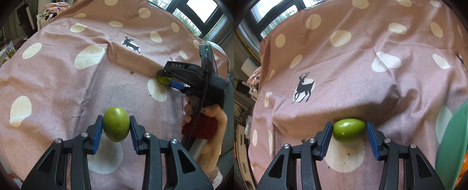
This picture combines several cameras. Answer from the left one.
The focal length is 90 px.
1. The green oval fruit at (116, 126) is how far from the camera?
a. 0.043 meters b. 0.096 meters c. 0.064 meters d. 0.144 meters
b
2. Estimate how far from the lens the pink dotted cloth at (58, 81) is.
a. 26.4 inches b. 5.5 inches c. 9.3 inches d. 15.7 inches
b
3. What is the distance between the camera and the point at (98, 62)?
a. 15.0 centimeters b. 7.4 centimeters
a
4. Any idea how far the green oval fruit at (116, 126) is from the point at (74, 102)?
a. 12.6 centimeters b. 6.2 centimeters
b
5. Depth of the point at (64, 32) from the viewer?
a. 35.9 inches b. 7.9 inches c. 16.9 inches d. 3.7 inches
b
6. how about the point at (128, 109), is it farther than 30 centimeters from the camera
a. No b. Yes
a
